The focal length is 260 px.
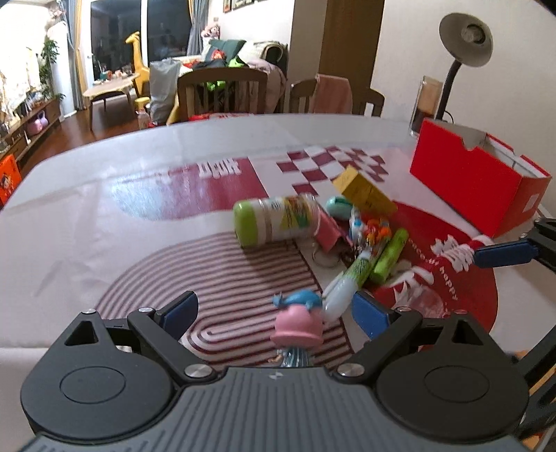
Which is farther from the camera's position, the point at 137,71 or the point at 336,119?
the point at 137,71

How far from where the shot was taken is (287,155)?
413mm

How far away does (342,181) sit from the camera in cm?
27.3

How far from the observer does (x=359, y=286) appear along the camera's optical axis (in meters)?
0.208

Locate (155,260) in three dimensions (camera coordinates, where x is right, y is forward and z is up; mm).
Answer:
(-116, 235, -28)

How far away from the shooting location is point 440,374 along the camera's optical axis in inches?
1.99

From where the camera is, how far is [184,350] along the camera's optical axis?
0.071 meters

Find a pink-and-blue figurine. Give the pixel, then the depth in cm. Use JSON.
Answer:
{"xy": [297, 322], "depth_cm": 16.7}

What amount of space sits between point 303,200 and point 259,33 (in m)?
2.692

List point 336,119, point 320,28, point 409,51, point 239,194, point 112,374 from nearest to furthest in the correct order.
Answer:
point 112,374 → point 239,194 → point 336,119 → point 409,51 → point 320,28

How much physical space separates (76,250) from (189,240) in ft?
0.453

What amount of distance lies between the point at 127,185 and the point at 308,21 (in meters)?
2.053

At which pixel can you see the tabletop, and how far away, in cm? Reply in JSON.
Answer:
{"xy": [104, 216], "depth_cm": 27.7}

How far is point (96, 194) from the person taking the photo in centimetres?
30.7

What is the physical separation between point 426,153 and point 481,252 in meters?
0.281

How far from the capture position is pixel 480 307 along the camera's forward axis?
20.8 cm

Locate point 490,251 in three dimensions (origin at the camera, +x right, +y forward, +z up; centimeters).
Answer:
(16.2, 14.4, -1.4)

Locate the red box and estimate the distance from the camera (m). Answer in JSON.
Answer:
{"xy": [466, 181], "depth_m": 0.309}

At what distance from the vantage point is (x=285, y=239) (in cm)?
25.7
